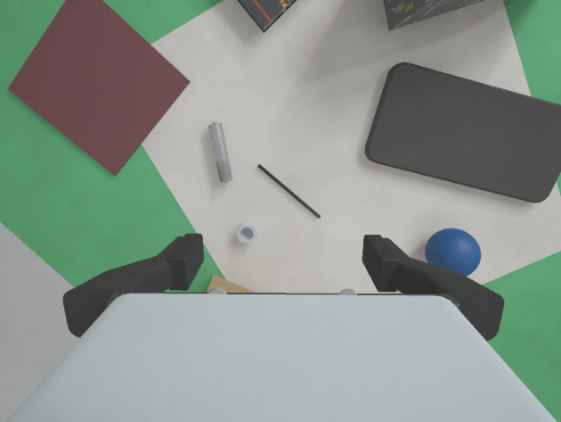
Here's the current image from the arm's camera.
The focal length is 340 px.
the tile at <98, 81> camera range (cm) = 25.0
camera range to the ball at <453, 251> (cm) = 25.1
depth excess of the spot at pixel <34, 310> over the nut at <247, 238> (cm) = 87.1
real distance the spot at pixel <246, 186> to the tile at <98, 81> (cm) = 13.2
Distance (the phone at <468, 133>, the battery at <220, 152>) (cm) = 18.7
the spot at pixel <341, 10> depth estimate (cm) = 23.9
